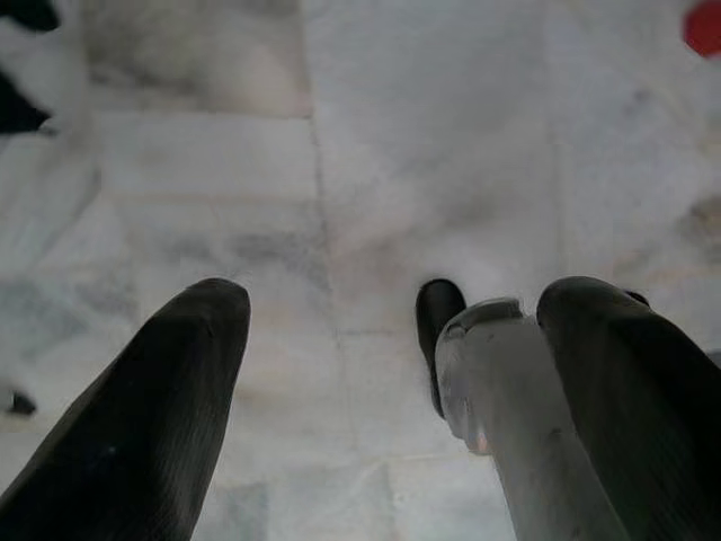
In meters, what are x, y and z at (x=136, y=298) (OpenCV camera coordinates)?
(-0.323, 0.040, 0.648)

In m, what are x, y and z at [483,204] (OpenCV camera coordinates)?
(0.159, -0.087, 0.613)

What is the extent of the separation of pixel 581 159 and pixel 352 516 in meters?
0.589

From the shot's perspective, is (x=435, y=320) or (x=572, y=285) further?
(x=435, y=320)

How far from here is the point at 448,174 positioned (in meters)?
0.611

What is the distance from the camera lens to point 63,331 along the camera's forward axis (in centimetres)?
66.0

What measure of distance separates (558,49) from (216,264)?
1.765 feet

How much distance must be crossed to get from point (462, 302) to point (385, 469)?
0.857 ft

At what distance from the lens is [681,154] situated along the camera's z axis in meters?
0.604

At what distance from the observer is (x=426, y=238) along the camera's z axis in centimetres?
61.8

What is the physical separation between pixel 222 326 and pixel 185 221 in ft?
1.971

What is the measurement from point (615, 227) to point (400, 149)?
30.7 centimetres

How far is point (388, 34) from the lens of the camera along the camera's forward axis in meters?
0.598

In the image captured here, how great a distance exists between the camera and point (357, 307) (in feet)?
2.064

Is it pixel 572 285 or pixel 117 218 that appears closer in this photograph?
pixel 572 285

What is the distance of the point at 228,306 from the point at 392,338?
0.553 meters

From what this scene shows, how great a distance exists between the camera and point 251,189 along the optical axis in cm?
62.5

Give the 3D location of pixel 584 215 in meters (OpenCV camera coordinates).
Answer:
(0.293, -0.073, 0.613)

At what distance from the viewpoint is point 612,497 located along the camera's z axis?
0.078 metres

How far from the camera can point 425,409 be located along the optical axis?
2.088 ft

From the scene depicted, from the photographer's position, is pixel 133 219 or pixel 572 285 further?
pixel 133 219
